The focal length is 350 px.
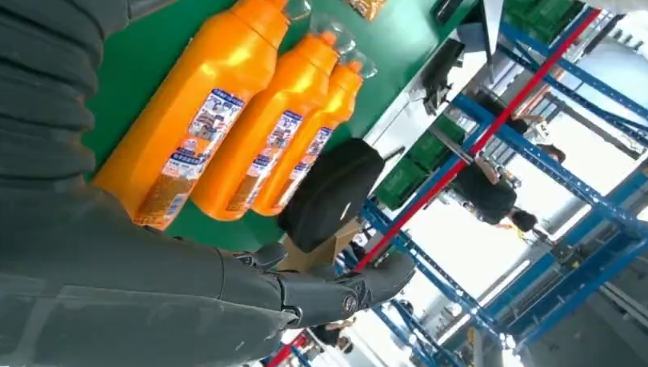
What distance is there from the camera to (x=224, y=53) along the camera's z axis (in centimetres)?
29.4

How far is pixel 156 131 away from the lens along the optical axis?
1.008ft

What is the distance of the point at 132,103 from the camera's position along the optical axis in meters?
0.32

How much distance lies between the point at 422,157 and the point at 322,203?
2079 mm

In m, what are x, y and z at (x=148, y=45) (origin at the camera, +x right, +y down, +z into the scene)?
(-0.147, -0.116, 0.291)

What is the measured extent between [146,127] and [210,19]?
0.366 feet

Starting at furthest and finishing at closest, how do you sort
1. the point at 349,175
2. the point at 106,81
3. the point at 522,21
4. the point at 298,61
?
the point at 522,21
the point at 349,175
the point at 298,61
the point at 106,81

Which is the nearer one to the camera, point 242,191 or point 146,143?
point 146,143

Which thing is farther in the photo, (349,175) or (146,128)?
(349,175)

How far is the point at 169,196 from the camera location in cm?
34.6

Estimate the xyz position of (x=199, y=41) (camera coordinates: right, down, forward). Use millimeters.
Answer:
(-107, -122, 299)

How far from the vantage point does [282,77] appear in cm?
39.5

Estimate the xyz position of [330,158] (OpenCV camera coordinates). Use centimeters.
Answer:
(1.4, -5.2, 72.3)

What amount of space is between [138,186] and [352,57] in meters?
0.31

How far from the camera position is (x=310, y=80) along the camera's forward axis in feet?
1.31

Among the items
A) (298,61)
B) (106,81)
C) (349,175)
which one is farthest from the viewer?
(349,175)

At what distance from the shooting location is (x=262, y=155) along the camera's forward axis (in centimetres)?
43.0

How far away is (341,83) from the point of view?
479mm

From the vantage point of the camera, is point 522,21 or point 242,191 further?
point 522,21

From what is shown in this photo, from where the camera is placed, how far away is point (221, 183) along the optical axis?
0.43 m

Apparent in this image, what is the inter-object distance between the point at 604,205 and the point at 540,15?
138.6 centimetres

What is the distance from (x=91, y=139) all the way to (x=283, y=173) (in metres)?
0.25

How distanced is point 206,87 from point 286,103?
0.12 meters
